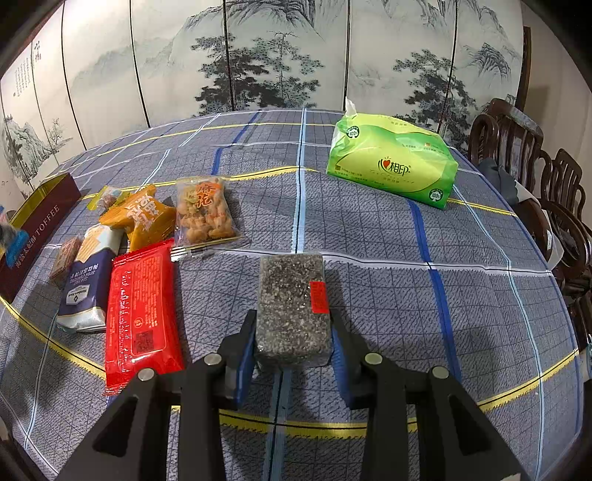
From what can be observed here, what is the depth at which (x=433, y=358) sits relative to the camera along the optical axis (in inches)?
4.22

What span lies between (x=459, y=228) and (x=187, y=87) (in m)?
1.100

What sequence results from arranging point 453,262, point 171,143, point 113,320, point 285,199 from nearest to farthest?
point 113,320, point 453,262, point 285,199, point 171,143

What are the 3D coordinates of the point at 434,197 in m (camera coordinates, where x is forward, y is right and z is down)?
(0.191, 0.144, -0.059)

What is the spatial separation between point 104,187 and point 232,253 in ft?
0.739

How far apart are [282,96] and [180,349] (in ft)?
3.304

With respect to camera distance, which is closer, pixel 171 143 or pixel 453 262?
pixel 453 262

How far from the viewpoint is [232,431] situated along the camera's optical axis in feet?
0.281

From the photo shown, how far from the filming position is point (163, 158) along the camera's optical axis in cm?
29.0

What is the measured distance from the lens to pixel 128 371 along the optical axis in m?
0.090

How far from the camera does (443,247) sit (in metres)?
0.161

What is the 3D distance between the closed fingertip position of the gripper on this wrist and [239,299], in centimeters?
3.5

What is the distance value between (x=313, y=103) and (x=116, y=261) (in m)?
0.995

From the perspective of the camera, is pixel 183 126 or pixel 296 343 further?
pixel 183 126

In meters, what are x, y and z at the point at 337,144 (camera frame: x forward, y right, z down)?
(0.202, 0.046, -0.110)

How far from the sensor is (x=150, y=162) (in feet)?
0.943

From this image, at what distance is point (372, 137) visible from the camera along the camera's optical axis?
0.624 feet

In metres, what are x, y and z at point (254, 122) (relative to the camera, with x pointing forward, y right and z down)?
(0.383, -0.072, -0.259)

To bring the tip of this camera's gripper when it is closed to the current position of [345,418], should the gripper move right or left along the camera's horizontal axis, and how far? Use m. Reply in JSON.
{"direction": "right", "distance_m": 0.026}

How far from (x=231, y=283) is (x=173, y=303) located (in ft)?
0.135

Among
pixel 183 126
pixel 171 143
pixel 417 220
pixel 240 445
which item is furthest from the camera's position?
pixel 183 126

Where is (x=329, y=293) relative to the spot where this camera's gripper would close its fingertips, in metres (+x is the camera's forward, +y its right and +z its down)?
(0.010, 0.022, -0.013)

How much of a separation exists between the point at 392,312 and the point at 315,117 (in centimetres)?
42.2

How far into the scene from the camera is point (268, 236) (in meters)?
0.171

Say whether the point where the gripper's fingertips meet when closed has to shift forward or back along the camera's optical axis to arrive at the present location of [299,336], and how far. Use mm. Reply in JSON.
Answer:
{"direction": "back", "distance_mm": 32}

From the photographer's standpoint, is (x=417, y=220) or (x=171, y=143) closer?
(x=417, y=220)

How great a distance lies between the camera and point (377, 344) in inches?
4.60
